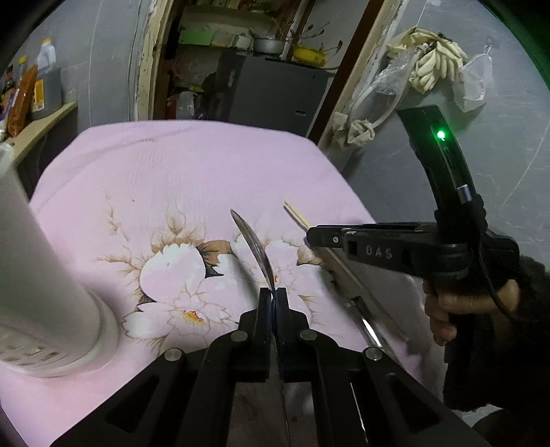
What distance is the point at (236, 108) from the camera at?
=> I'd estimate 87.7 cm.
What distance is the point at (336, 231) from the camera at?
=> I'd estimate 16.3 cm.
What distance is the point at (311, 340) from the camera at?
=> I'd estimate 7.7 cm.
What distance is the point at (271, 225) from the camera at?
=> I'd estimate 21.2 cm.
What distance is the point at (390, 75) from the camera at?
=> I'd estimate 43.8 cm.
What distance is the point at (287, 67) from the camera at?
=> I'd estimate 77.4 cm.
